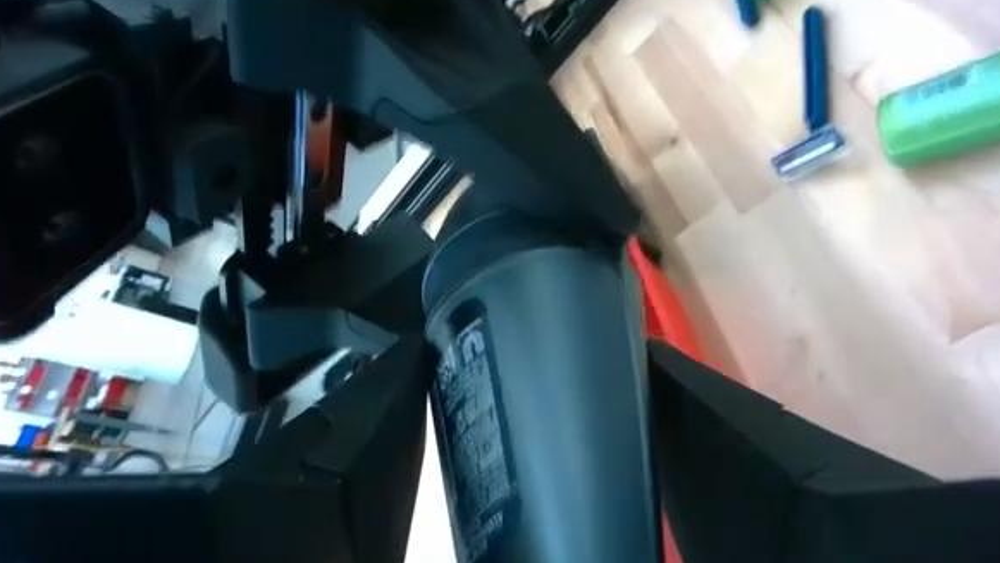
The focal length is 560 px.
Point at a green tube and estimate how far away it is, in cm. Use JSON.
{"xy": [950, 114], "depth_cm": 24.4}
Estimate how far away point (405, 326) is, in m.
0.139
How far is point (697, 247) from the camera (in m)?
0.359
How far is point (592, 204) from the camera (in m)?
0.097
